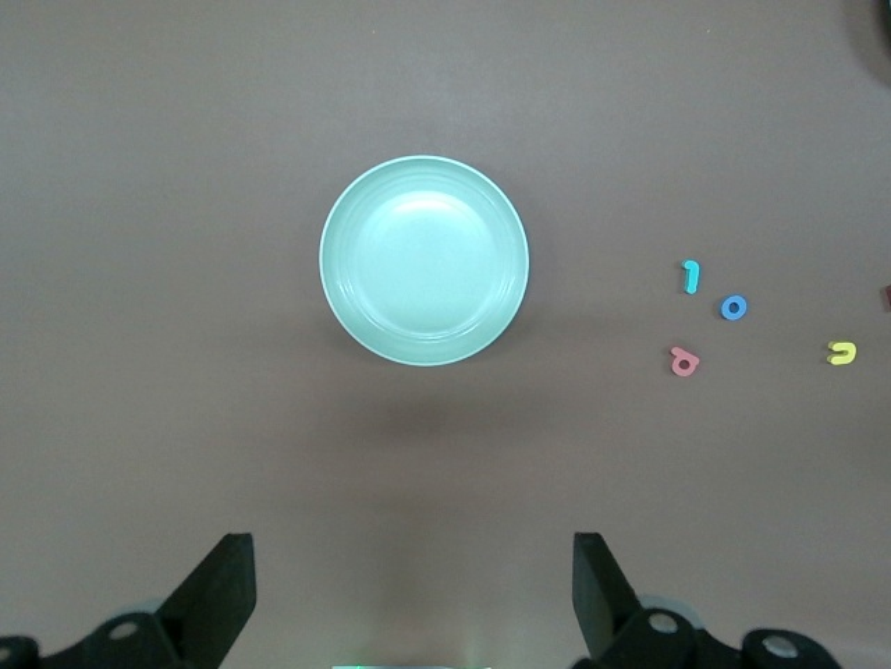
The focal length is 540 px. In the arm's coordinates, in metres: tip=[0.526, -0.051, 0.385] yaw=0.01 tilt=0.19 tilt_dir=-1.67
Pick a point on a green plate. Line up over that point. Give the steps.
Green plate: pixel (422, 250)
Going straight down, the gripper lands at: (446, 297)
Error right in the image ≈ -0.023 m
Error up in the image ≈ 0.047 m
Image right, in the arm's axes = (cos(yaw), sin(yaw)) = (cos(0.01), sin(0.01)) = (1.000, 0.010)
Image up, in the arm's axes = (-sin(yaw), cos(yaw)) = (-0.010, 1.000)
Move = error right × image right + error up × image up = -0.023 × (1.000, 0.010) + 0.047 × (-0.010, 1.000) = (-0.023, 0.047) m
Target = tip + move = (0.526, -0.051) + (-0.023, 0.047) = (0.503, -0.004) m
Length of the move = √((-0.023)² + 0.047²) = 0.052 m
Lined up before moving (within 0.02 m)? 0.052 ≥ 0.02, so no
